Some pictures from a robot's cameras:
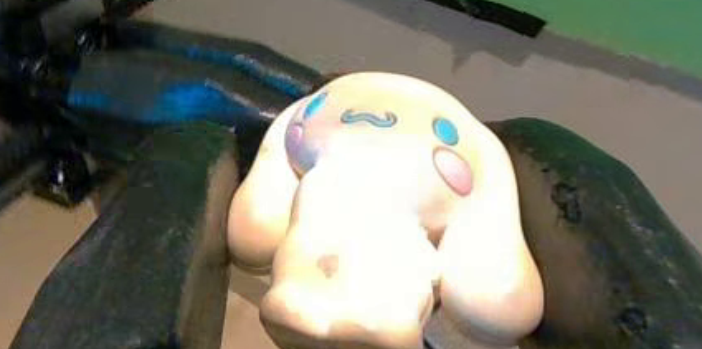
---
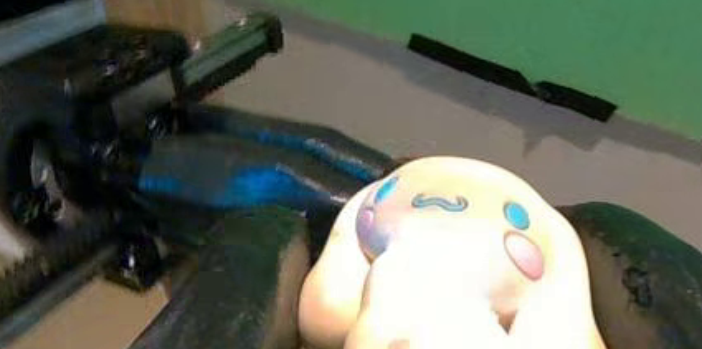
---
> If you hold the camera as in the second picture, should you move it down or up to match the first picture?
Down
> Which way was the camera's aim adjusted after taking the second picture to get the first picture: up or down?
Down
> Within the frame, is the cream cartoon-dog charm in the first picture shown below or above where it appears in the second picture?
Above
